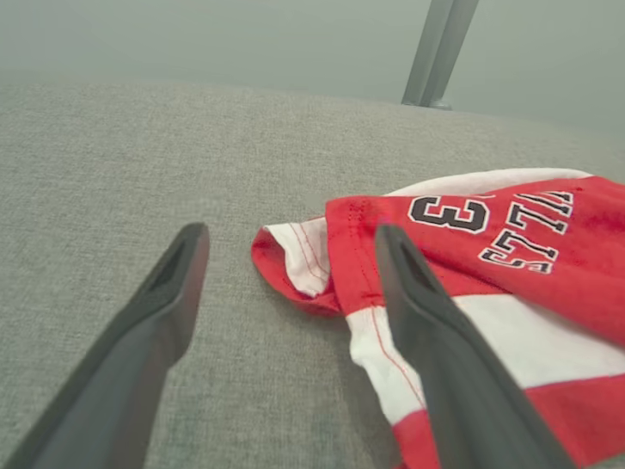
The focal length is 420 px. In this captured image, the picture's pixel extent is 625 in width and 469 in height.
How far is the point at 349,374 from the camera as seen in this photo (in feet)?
0.542

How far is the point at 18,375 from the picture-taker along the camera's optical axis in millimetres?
143

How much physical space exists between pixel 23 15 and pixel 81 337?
0.630 metres

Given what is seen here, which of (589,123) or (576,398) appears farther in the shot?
(589,123)

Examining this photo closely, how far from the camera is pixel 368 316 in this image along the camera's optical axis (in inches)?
6.16

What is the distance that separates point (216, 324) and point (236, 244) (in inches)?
1.81

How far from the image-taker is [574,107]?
0.713 metres

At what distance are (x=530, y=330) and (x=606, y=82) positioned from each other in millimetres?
709

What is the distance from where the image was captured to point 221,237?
20.6 cm

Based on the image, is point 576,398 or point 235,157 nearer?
point 576,398

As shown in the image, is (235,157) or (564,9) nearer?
(235,157)

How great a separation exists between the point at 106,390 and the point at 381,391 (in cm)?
10.0

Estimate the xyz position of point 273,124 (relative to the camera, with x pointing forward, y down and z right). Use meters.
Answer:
(0.302, -0.080, -0.028)

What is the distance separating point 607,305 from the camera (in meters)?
0.161

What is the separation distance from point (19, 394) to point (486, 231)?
18.6 centimetres

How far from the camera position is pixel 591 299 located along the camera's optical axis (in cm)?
16.2

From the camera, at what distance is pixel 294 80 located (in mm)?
650

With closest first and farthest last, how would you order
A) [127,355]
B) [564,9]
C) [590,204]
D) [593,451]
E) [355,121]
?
[127,355] → [593,451] → [590,204] → [355,121] → [564,9]

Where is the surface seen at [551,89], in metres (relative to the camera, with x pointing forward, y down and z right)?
(0.693, -0.234, 0.384)

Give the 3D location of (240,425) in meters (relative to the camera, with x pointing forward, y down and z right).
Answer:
(0.146, 0.066, -0.025)

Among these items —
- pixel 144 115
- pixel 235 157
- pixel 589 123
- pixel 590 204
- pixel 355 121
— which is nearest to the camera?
pixel 590 204

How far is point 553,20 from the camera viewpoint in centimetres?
61.7

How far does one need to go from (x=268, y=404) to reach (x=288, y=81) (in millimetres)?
582
